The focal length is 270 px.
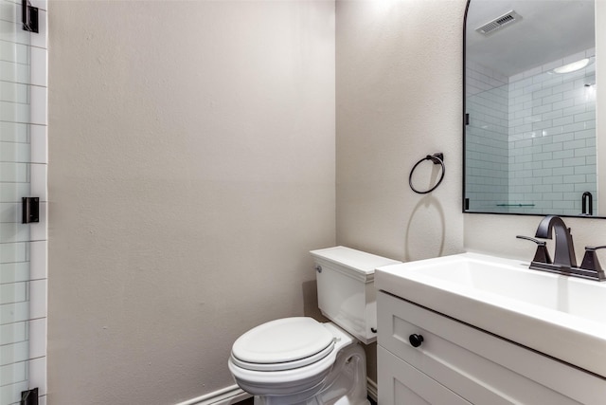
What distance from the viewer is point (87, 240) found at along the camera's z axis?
3.75ft

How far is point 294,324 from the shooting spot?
51.9 inches

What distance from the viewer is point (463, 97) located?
41.8 inches

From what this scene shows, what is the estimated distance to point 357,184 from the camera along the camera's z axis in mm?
1596

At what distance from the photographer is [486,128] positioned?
1.03 metres

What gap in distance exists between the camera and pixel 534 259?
32.7 inches

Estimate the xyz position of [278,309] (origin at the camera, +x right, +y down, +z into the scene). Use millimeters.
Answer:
(-140, 622, 1579)

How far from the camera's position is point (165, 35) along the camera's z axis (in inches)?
50.5

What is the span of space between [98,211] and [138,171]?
9.3 inches

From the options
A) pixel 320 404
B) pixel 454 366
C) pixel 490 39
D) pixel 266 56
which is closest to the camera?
pixel 454 366

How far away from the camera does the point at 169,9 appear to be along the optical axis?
1.29 m

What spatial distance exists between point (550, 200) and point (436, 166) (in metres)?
0.40

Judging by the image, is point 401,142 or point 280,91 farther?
point 280,91

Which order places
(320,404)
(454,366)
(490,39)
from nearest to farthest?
(454,366) < (490,39) < (320,404)

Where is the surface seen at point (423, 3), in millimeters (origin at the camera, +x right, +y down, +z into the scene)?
(537, -884, 1208)

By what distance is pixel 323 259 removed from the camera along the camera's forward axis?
4.75 ft

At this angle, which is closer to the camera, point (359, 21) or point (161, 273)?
point (161, 273)

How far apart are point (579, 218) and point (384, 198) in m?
0.72

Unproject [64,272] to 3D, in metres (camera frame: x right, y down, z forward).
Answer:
(-0.96, 0.28, 1.10)

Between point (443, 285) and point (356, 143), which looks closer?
point (443, 285)

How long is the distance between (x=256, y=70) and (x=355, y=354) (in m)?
1.58

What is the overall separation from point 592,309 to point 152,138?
5.36 ft

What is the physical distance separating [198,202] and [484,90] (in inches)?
52.2
